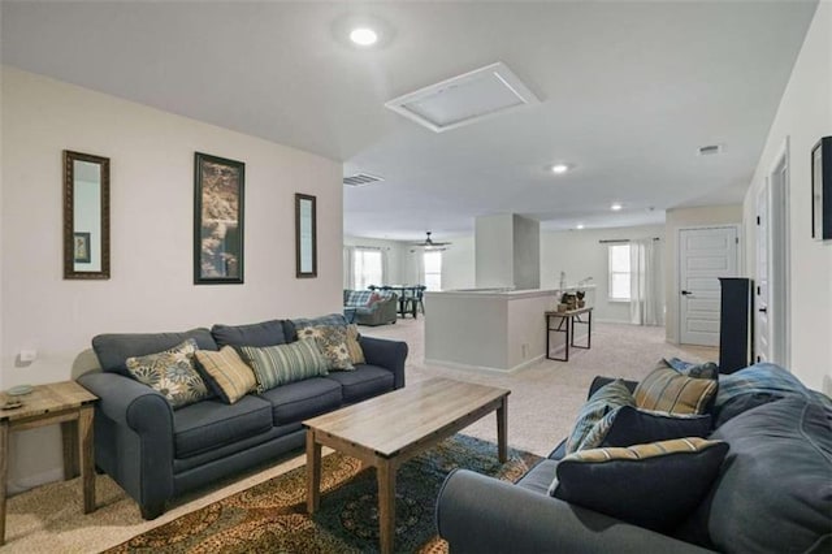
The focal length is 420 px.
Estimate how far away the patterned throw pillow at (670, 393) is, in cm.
159.6
